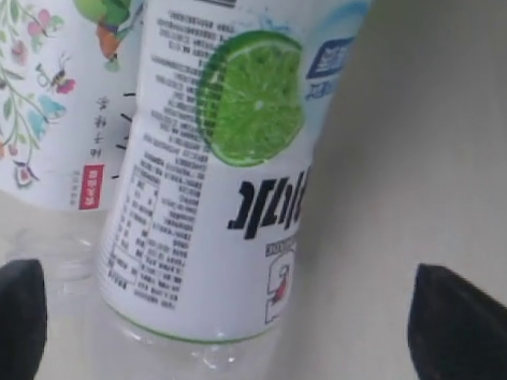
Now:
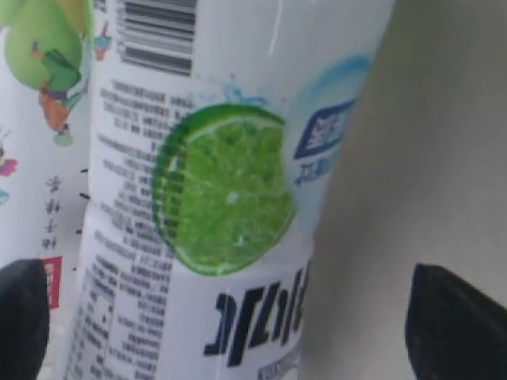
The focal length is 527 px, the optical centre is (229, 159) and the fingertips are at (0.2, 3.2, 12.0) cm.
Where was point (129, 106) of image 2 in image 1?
[182, 32]
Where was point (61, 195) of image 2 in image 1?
[107, 113]
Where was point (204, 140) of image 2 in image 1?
[241, 58]
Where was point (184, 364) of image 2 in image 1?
[212, 235]
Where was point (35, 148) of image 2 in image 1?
[91, 71]
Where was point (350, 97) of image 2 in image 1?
[351, 34]
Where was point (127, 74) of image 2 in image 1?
[183, 6]
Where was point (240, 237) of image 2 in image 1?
[261, 137]
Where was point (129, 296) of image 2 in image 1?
[172, 182]
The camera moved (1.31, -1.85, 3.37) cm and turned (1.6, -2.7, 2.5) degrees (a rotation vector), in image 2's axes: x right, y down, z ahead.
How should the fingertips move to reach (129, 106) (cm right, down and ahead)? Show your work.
Match in image 1: (182, 32)
Lens distortion: small
Without the rotation = (182, 32) rotated by (-1.6, 2.7, -2.5) degrees = (202, 49)
Shift in x = 202 - 129 = 73 px
Pixels from centre = 202 - 229 = -27 px
Depth = (focal length · move right - pixels from centre · move ahead) / shift = (527 · 1.31 - (-27) · 3.37) / 73 = (690.37 - (-90.99)) / 73 = 781.36 / 73 = 10.7 cm
Right of the camera = (x - centre x) · depth / focal length = (129 - 229) · 10.7 / 527 = -2.0 cm
Down from the camera = (y - centre y) · depth / focal length = (106 - 159) · 10.7 / 527 = -1.1 cm
Offset = (right, down, depth) - fingertips = (-2.0, -1.1, 10.7) - (0.2, 3.2, 12.0) = (-2.2, -4.3, -1.3) cm
Would the fingertips close on that exact spot? no
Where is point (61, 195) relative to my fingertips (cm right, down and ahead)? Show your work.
Match in image 1: (107, 113)
Lens distortion: small
Without the rotation = (107, 113) rotated by (-1.6, 2.7, -2.5) degrees = (132, 133)
Shift in x = 132 - 61 = 71 px
Pixels from centre = 132 - 229 = -97 px
Depth = (focal length · move right - pixels from centre · move ahead) / shift = (527 · 1.31 - (-97) · 3.37) / 71 = (690.37 - (-326.89)) / 71 = 1017.26 / 71 = 14.3 cm
Right of the camera = (x - centre x) · depth / focal length = (61 - 229) · 14.3 / 527 = -4.6 cm
Down from the camera = (y - centre y) · depth / focal length = (195 - 159) · 14.3 / 527 = 1.0 cm
Offset = (right, down, depth) - fingertips = (-4.6, 1.0, 14.3) - (0.2, 3.2, 12.0) = (-4.8, -2.2, 2.3) cm
Would the fingertips close on that exact spot? no
